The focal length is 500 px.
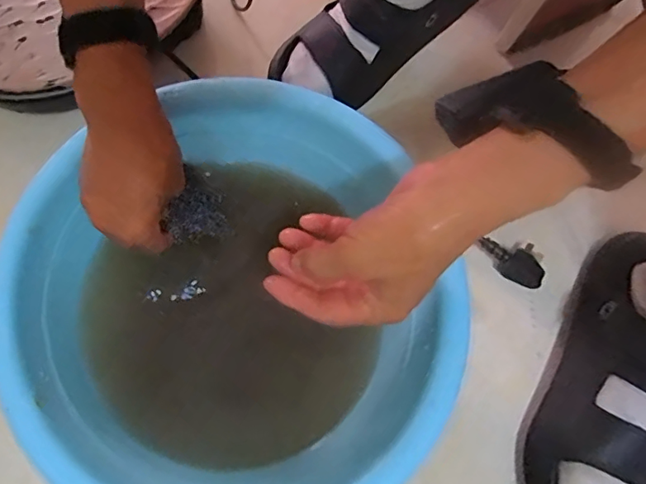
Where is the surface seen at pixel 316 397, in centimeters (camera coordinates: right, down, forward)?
(-1.0, 13.1, 44.6)

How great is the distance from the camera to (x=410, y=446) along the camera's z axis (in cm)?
35.9

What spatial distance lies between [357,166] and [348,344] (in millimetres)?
160

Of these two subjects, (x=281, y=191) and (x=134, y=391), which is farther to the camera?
(x=281, y=191)

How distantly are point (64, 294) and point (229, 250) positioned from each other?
0.152 m

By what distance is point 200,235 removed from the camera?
1.466ft

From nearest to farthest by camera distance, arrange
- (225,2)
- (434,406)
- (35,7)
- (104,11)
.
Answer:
1. (104,11)
2. (434,406)
3. (35,7)
4. (225,2)

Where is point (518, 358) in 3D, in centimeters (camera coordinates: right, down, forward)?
(17.9, 10.8, 52.7)

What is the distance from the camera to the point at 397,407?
37.9 cm

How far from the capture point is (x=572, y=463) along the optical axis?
0.471 meters

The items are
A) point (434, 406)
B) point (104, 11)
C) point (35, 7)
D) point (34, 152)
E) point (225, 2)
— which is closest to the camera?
point (104, 11)

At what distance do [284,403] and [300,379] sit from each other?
0.080 feet

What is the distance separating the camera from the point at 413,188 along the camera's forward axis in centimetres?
31.0

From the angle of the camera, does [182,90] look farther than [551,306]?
No

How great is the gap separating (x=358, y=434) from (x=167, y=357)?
169 millimetres

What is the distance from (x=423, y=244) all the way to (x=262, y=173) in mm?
211

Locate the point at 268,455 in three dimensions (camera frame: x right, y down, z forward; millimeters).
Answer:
(-49, 170, 418)

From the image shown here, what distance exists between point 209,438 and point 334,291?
0.575 ft

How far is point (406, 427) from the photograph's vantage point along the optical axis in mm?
363

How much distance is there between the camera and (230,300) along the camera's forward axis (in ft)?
1.515

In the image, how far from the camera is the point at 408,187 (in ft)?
1.027

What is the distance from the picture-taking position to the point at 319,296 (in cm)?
35.1

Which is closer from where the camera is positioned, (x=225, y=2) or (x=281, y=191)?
(x=281, y=191)
